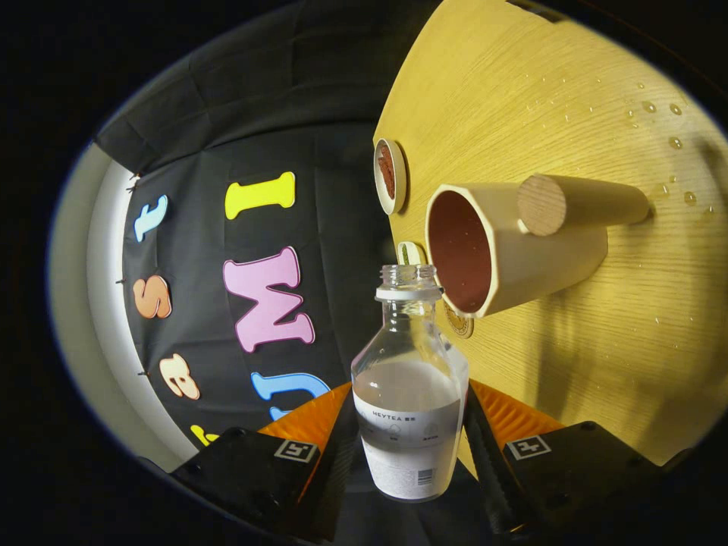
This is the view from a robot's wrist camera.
Which is nearer in depth, the spot at pixel x=520, y=344 or the spot at pixel x=274, y=377?
=> The spot at pixel x=520, y=344
Work out how far the spot at pixel x=299, y=160 is from the camera's viewpoint.
=> Approx. 85.8 cm
Estimate, in the real 3D scene, the distance from the spot at pixel x=371, y=281 to the spot at pixel x=295, y=148.
=> Approx. 68.9 cm
Please tell me the depth of the spot at pixel x=344, y=353 as seen from the camera.
=> Approx. 78.3 cm
From where this photo was taken, how far away is the spot at pixel x=295, y=148?
=> Approx. 86.5 cm
The spot at pixel x=265, y=207 — depth?
=> Approx. 82.9 cm
What's the depth of the spot at pixel x=371, y=281 in this frame?
=> Approx. 81.3 cm
